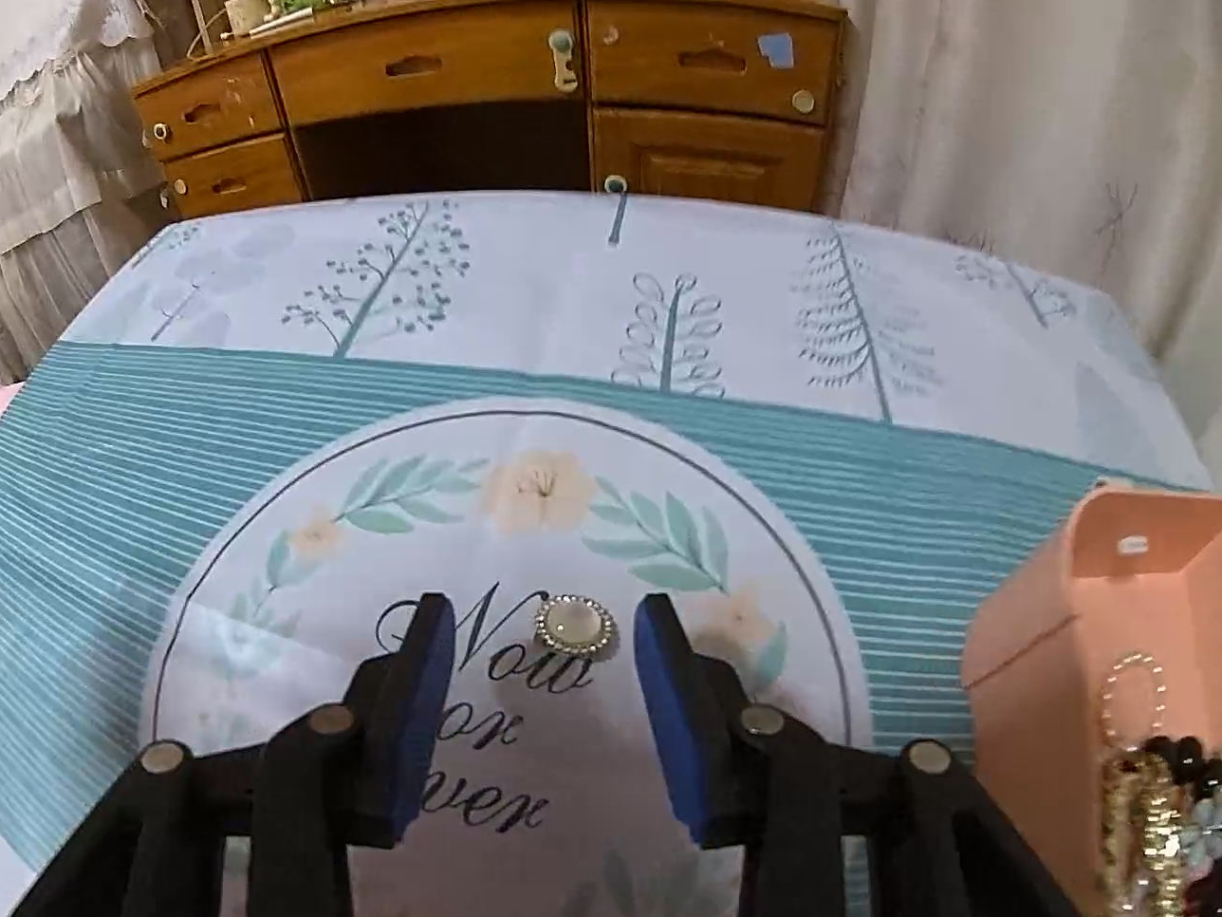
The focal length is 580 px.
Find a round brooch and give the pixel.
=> x=576, y=627
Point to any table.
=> x=543, y=279
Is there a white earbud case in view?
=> Nope.
